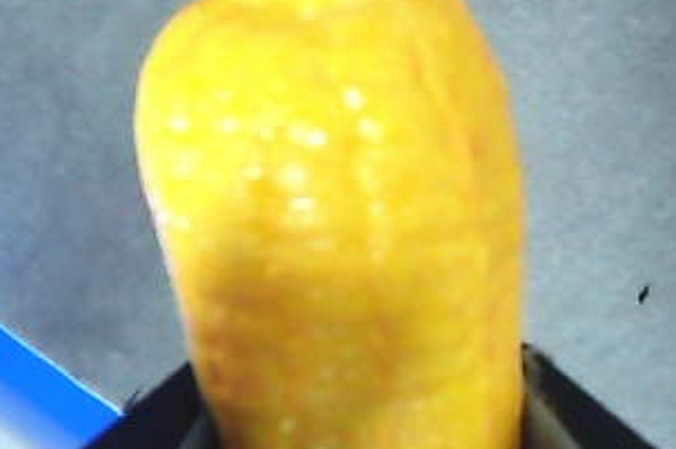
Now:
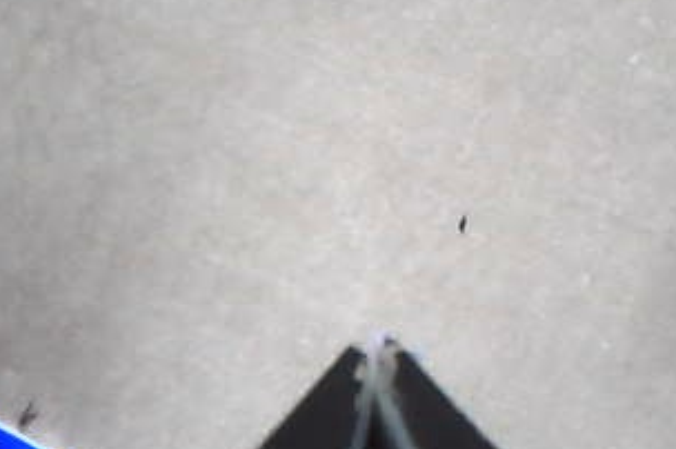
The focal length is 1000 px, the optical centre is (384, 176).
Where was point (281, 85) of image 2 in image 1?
hidden
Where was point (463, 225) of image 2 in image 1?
[644, 297]
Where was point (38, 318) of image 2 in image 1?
[151, 303]
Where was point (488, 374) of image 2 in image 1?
out of view
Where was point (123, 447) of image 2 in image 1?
out of view
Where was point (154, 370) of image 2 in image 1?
hidden
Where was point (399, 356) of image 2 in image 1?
on the gripper
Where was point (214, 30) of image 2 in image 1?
out of view
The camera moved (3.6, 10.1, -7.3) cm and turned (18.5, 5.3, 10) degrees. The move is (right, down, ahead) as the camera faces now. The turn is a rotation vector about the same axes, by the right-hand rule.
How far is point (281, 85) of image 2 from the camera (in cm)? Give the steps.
Match in image 1: hidden, so can't triangulate
Depth by eye ≈ 36.7 cm
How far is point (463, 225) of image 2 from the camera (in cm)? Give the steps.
Match in image 1: (644, 297)
Lens distortion: small
Corrected for the turn = (644, 297) rotated by (-18.5, -5.3, -10) degrees = (613, 598)
Shift in y = 598 − 225 = 373 px
Pixels from centre = 598 − 176 = 422 px
Depth = (focal length × move down − pixels from centre × move ahead) ÷ shift = (1000 × 10.1 − 422 × (-7.3)) ÷ 373 = (10100 − (-3080.6)) ÷ 373 = 13180.6 ÷ 373 = 35.3 cm
